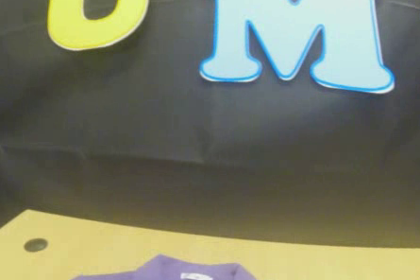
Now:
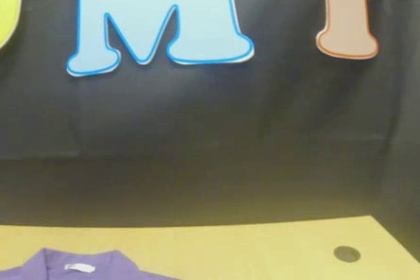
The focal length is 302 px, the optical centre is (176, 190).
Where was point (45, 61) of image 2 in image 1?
[173, 60]
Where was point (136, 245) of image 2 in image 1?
[248, 258]
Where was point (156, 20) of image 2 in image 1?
[301, 37]
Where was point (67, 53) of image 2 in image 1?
[201, 55]
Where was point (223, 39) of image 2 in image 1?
[366, 67]
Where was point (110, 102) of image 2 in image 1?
[246, 113]
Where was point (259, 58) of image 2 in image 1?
[394, 91]
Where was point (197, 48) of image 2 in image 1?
[341, 73]
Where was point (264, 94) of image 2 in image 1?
[391, 125]
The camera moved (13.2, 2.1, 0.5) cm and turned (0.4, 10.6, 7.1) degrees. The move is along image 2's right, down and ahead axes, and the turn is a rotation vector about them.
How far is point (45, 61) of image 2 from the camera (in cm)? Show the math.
Match in image 1: (173, 60)
Lens distortion: too large to triangulate
Depth by eye ≈ 52.1 cm
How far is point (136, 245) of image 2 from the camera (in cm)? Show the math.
Match in image 1: (248, 258)
Lens distortion: too large to triangulate
Depth by eye ≈ 56.9 cm
